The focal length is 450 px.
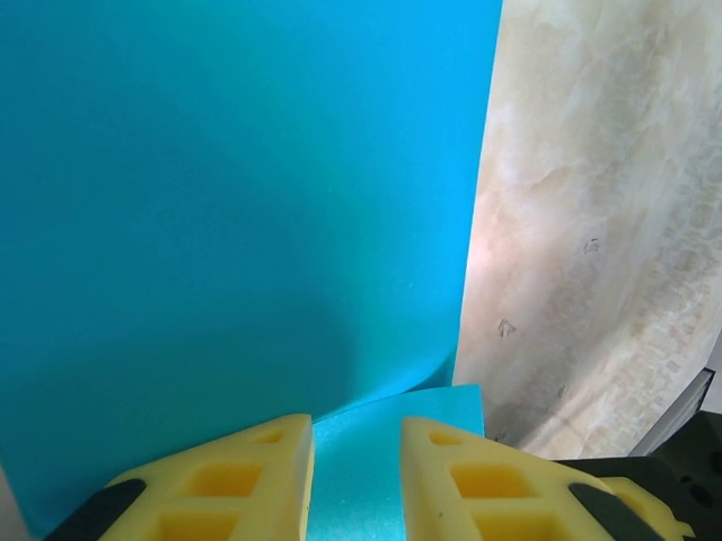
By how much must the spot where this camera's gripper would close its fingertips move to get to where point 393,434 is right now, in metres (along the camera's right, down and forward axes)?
(0.009, 0.007, 0.019)

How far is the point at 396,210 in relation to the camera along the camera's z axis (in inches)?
3.53

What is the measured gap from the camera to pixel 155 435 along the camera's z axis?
7.0cm

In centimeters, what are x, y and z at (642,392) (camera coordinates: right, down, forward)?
(21.0, 8.6, 32.0)

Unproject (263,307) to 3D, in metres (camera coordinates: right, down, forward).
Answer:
(-0.016, 0.006, 0.076)

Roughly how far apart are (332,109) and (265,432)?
58mm

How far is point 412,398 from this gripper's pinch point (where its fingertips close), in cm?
2.6

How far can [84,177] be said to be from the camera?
5.4cm

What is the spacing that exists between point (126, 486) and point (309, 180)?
0.053 meters

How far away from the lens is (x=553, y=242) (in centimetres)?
14.1

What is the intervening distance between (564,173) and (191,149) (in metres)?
0.111

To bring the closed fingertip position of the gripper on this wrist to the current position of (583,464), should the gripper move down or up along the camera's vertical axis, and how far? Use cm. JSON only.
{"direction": "down", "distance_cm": 1.9}

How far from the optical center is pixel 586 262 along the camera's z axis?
0.165 m

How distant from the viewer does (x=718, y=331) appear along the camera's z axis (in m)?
0.485

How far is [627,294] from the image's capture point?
0.699ft

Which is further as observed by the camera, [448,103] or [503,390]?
[503,390]

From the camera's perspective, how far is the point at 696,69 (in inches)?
6.86

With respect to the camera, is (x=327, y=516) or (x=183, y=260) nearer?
(x=183, y=260)

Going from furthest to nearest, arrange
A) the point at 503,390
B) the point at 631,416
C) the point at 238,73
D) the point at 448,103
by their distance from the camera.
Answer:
1. the point at 631,416
2. the point at 503,390
3. the point at 448,103
4. the point at 238,73

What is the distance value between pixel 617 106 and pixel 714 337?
479mm

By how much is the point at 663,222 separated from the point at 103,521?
24.8cm

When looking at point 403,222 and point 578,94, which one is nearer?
point 403,222

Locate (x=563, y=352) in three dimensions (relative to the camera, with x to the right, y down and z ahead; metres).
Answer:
(0.086, 0.032, 0.181)

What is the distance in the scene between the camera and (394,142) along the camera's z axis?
0.274ft

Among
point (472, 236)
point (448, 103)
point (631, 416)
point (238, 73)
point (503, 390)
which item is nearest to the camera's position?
point (238, 73)

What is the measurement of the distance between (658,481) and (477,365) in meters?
0.054

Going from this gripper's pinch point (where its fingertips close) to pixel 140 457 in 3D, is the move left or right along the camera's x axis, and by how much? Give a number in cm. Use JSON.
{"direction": "left", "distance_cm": 3.5}
